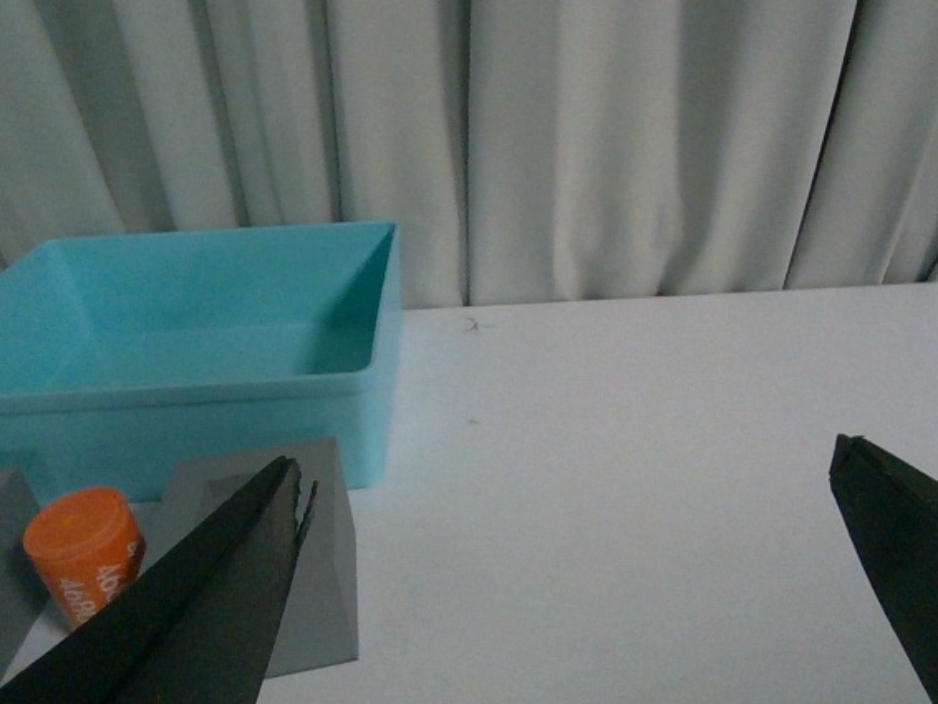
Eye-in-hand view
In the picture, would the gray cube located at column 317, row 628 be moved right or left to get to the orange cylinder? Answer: left
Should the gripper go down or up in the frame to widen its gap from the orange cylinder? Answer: up
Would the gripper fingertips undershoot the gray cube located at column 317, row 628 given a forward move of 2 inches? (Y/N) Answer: Y.
